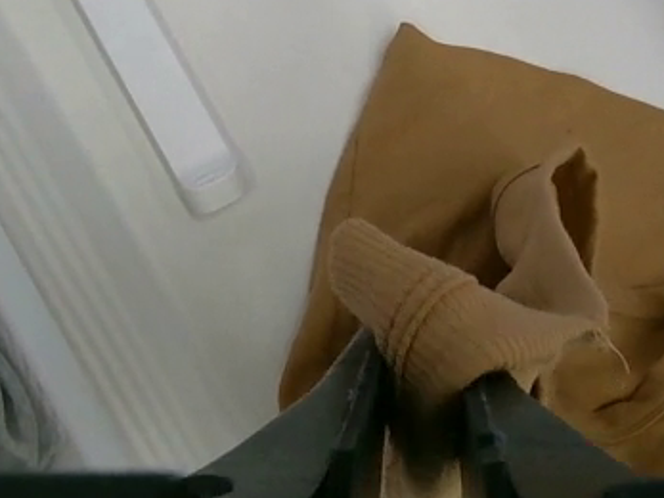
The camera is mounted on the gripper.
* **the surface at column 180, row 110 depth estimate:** 381 millimeters
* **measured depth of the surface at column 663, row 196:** 407 millimeters
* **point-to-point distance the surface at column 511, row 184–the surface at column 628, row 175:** 87 millimeters
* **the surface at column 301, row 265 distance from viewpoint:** 388 millimeters
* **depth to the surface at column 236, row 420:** 370 millimeters
